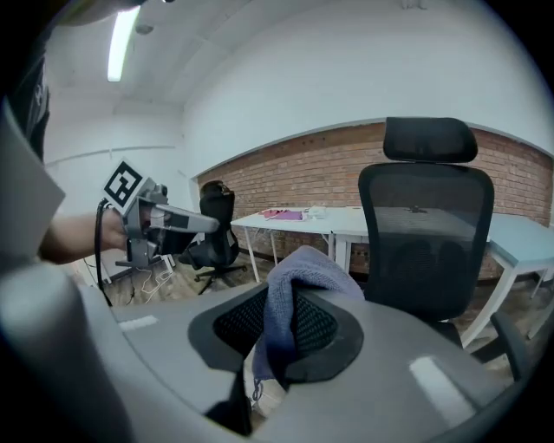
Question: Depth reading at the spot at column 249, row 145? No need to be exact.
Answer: Roughly 1.3 m

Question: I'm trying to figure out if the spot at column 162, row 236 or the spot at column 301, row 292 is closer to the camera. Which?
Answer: The spot at column 301, row 292

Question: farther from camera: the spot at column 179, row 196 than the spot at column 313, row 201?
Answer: Yes

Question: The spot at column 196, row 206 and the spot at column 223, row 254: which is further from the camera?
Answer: The spot at column 196, row 206

